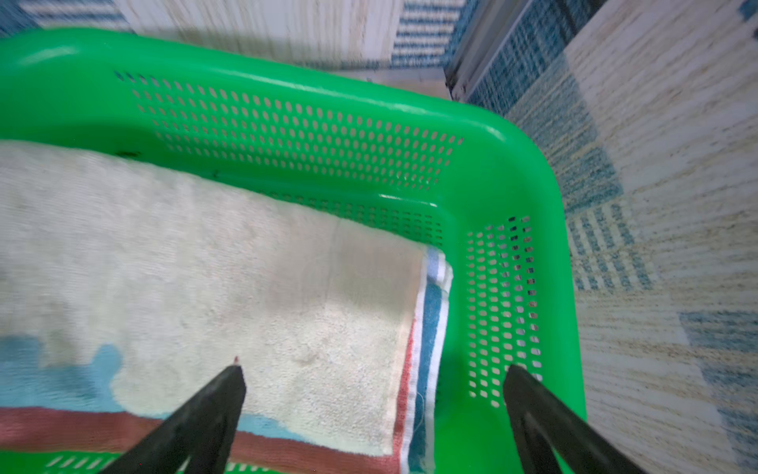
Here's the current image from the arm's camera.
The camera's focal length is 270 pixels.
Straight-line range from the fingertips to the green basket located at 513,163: 17.8 cm.
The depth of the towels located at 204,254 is 16.4 cm.
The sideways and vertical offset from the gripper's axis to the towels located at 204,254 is 10.3 cm to the left and 0.3 cm up.
